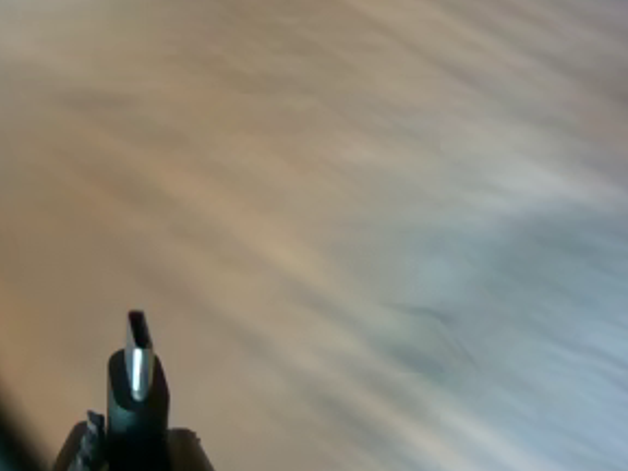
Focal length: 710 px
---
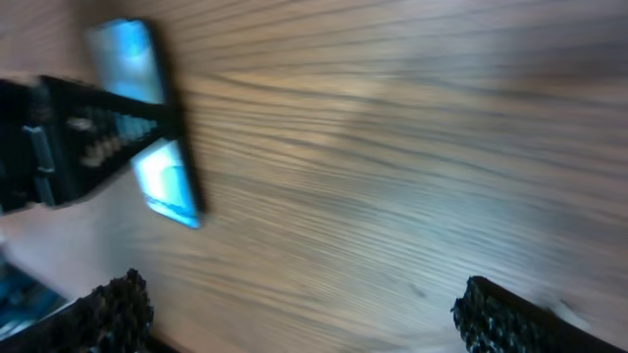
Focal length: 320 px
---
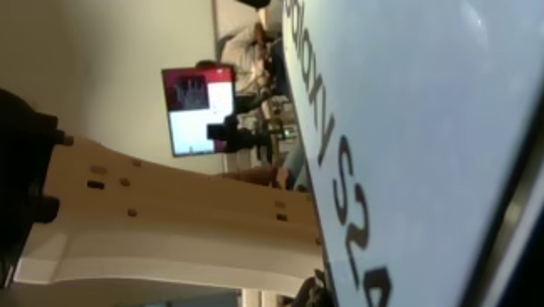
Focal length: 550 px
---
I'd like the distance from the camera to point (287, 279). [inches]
13.4 inches

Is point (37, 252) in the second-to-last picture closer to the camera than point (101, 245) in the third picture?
no

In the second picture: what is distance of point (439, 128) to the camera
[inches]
5.8 inches

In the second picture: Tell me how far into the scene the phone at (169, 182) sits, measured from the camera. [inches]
9.9 inches

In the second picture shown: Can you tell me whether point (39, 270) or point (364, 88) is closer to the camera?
point (364, 88)

